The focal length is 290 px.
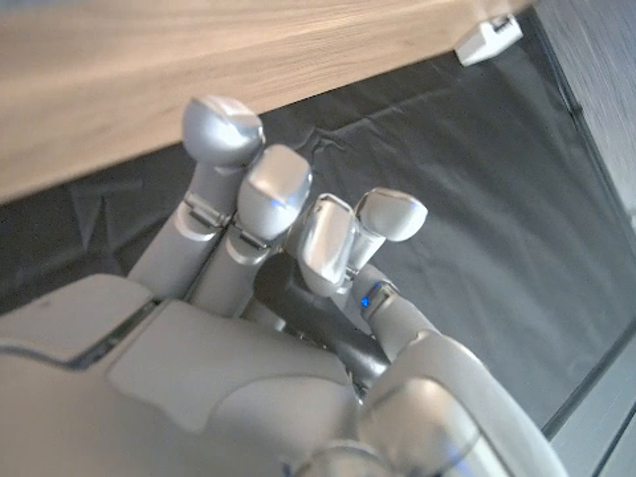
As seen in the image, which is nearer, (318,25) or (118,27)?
(118,27)

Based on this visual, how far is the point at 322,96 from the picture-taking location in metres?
0.59

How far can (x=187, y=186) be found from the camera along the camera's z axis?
46.0cm

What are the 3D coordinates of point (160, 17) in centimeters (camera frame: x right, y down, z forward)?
(-13.8, -17.8, 25.0)

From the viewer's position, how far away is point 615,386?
845 millimetres

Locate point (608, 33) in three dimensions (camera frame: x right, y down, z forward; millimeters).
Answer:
(1279, -837, 1474)

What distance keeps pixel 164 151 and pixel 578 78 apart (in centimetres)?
198.0

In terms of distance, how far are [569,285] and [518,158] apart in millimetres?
330

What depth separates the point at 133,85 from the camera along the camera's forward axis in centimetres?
30.0

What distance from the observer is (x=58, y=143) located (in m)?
0.31

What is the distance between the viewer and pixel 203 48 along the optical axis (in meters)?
0.31

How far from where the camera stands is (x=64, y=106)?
27.2 cm

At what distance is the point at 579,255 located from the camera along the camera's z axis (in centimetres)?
85.7

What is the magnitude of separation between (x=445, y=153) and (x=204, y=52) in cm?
56.7

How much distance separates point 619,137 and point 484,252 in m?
1.47

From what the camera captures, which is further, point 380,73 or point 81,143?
point 380,73

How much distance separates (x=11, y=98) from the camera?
23.5 centimetres

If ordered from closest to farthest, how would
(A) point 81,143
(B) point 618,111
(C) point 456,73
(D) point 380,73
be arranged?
(A) point 81,143, (D) point 380,73, (C) point 456,73, (B) point 618,111

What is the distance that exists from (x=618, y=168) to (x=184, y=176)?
2097 mm

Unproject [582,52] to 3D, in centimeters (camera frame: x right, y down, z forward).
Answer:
(123.2, -80.7, 154.7)

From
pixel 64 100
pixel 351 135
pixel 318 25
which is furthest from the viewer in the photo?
pixel 351 135

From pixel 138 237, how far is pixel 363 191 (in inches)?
16.16

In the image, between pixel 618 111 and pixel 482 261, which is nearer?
pixel 482 261
